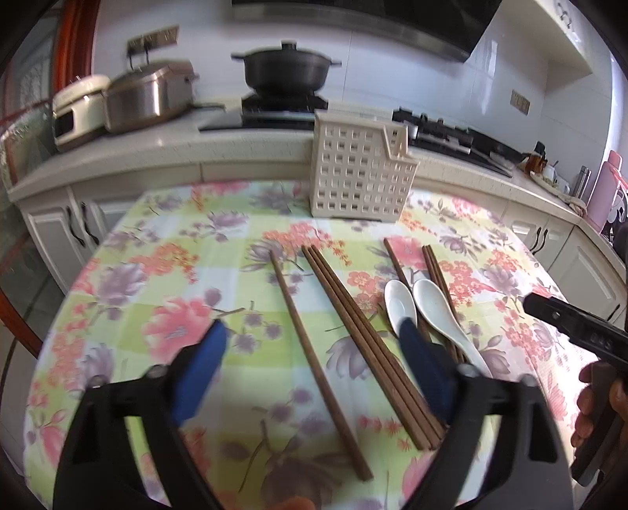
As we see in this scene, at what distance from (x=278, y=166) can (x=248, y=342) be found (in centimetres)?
31.3

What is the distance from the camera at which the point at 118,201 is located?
40.3cm

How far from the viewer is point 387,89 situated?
0.77 m

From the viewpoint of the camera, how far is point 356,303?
23.9 centimetres

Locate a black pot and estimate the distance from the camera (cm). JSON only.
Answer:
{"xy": [287, 71], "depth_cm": 44.0}

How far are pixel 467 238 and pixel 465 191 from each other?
0.503 ft

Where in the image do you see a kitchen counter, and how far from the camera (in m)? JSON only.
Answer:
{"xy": [177, 157], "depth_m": 0.343}

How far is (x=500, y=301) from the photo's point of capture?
0.25m

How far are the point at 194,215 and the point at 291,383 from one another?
28.5cm

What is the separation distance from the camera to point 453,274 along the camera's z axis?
0.950 ft

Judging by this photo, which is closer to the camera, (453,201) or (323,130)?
(323,130)

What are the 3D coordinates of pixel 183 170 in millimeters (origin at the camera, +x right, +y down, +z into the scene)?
(-241, -164, 386)

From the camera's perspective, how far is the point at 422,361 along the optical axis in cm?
8.7

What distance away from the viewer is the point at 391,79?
74.3 cm

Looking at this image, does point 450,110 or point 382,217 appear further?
point 450,110

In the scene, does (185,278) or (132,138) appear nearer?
(185,278)

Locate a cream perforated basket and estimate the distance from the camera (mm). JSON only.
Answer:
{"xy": [361, 173], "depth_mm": 312}

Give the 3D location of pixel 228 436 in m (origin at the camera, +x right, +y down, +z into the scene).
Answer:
(-0.060, 0.127, 0.129)

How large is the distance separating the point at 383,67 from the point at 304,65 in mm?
507

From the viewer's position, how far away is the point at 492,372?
0.578 ft
